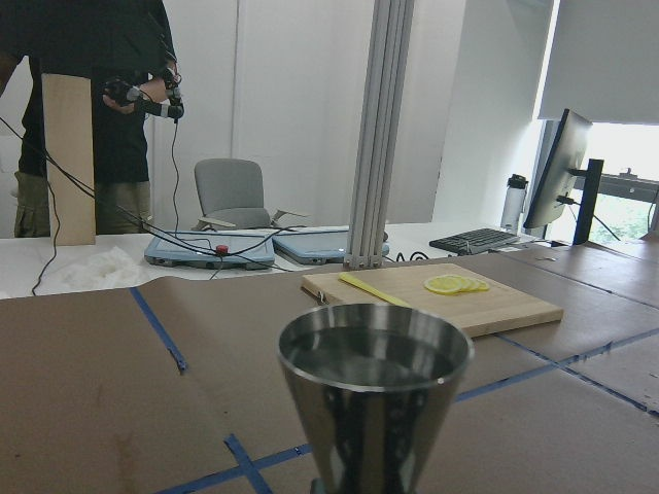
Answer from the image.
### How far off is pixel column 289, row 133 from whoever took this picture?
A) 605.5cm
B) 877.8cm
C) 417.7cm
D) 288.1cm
D)

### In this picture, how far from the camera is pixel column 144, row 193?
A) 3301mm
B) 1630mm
B)

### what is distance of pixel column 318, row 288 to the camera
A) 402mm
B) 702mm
B)

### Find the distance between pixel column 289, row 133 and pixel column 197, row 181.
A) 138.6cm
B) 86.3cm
B)

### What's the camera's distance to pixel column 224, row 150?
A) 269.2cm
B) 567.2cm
A)

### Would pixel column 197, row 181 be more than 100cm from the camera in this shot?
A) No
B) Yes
B)

